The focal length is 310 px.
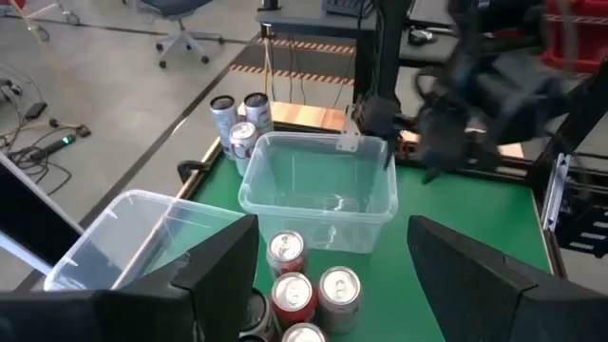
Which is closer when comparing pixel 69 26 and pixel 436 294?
pixel 436 294

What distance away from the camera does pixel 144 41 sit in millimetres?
3245

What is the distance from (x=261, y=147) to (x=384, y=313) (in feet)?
1.182

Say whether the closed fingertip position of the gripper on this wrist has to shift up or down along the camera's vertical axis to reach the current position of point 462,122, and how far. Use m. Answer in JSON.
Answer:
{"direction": "up", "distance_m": 0.081}

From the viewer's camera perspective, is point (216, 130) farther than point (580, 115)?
Yes

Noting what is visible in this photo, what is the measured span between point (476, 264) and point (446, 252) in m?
0.012

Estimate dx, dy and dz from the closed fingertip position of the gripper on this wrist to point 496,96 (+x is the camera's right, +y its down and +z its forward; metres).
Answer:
(0.177, -0.096, 0.191)

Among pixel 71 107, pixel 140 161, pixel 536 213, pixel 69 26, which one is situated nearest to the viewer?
pixel 536 213

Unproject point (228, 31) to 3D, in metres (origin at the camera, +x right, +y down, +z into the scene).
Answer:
(-0.845, -1.535, 3.307)

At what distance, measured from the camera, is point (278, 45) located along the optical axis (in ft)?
9.915

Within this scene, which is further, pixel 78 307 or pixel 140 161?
pixel 140 161

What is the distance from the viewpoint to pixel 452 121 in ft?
1.200

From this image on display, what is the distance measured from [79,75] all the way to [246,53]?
155.0 centimetres

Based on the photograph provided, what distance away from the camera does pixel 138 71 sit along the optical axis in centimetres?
282.2

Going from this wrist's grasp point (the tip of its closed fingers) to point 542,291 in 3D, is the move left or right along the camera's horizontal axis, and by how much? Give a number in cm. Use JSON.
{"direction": "right", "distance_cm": 3.5}

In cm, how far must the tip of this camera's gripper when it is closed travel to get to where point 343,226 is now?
39.9

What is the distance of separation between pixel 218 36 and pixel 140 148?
1.635m

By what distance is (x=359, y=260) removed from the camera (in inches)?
22.69

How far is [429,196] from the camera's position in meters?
0.671

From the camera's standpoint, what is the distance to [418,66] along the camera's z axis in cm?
98.4

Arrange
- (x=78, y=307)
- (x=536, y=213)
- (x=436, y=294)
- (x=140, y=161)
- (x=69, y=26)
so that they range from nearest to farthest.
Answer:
(x=78, y=307), (x=436, y=294), (x=536, y=213), (x=140, y=161), (x=69, y=26)

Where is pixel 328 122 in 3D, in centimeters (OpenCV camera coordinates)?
(5.9, -14.2, 84.3)

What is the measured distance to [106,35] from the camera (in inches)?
132.62

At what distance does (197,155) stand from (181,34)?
160.8 cm

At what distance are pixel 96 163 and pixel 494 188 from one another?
7.432ft

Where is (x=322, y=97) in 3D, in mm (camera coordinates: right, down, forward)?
(124, -599, 2408)

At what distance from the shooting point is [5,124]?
2340 mm
